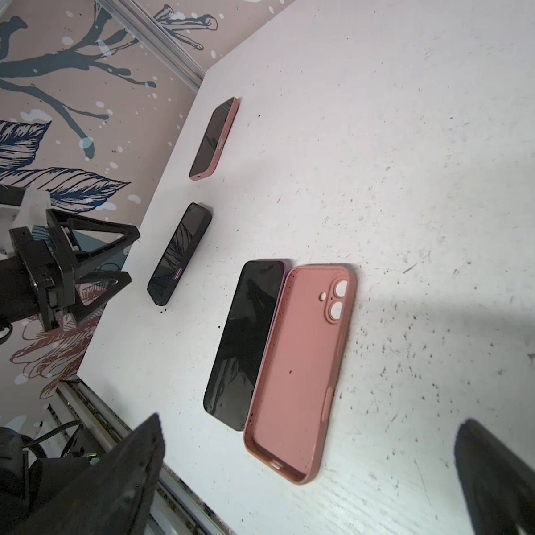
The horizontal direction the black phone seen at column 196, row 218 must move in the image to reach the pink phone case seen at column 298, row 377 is right.
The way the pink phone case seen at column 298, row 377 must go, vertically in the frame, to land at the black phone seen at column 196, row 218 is up.
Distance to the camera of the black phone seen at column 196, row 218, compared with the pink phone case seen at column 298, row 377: farther.
